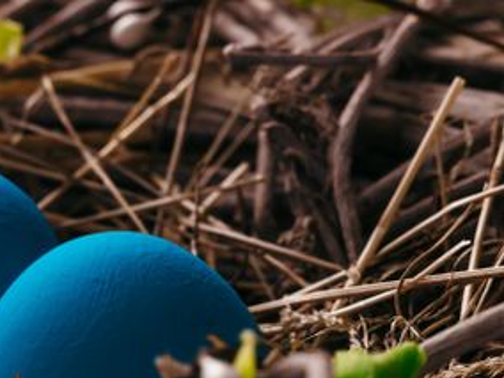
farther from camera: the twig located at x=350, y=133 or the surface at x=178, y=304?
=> twig located at x=350, y=133
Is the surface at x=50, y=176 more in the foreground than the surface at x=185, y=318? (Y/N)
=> N.
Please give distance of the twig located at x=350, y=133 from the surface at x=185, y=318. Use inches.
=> 3.6
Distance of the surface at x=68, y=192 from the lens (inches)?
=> 18.5
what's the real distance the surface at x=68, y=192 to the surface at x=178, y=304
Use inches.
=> 4.5
